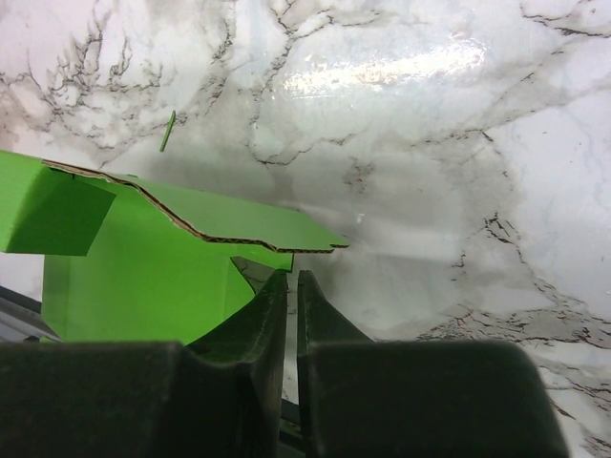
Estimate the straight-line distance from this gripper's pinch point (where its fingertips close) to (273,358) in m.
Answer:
0.048

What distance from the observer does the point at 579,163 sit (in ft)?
0.411

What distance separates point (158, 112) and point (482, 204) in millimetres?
184

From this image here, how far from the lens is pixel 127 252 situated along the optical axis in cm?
20.6

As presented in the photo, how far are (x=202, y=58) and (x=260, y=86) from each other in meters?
0.039

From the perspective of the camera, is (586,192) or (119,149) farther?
(119,149)

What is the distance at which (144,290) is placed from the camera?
7.96 inches

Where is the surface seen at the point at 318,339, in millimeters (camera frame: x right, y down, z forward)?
(2, 24, 82)

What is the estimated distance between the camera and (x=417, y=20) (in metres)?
0.138

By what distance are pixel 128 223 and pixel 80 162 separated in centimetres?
11.2

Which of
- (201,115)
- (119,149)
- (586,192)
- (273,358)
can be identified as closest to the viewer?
(273,358)

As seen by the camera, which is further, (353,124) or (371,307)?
(371,307)

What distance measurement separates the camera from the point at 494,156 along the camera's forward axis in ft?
0.452

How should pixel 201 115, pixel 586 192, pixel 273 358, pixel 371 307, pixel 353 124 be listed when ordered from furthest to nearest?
pixel 201 115 → pixel 371 307 → pixel 353 124 → pixel 586 192 → pixel 273 358

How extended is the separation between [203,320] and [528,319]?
14.5cm

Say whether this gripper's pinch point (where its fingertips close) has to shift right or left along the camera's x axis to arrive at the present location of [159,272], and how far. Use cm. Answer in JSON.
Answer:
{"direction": "left", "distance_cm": 7.2}

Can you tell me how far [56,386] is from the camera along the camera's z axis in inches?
1.28

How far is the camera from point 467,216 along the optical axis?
5.84 inches

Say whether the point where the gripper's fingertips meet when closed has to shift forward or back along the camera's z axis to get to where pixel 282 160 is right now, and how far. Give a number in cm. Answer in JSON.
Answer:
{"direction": "forward", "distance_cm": 3.7}

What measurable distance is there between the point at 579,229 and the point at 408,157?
0.066m

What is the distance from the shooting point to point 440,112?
14.3 cm

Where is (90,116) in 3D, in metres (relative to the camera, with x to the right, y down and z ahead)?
(-0.150, -0.078, 0.255)

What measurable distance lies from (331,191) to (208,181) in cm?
7.9

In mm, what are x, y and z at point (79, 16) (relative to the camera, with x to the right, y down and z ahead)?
(-143, -135, 233)

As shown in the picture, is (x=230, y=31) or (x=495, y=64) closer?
(x=495, y=64)

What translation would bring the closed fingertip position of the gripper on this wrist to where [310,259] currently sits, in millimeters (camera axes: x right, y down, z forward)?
(7, -5, 44)

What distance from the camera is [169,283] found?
19.4 cm
